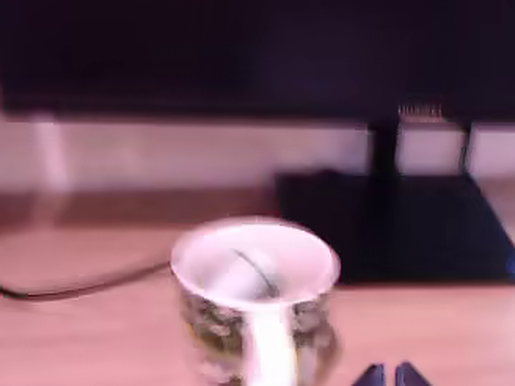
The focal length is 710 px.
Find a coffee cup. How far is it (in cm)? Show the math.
Location: (255, 313)
Edge pixels: (192, 334), (329, 298)
Span in pixels = sqrt((329 - 192)^2 + (334 - 298)^2) = 142 px
Real span ≈ 7.1 cm
Distance from the camera = focal length * real span / span in pixels = 710 * 7.1 / 142 = 35.5 cm
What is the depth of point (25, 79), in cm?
43.2
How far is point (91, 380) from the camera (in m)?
0.39
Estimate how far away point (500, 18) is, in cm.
44.8
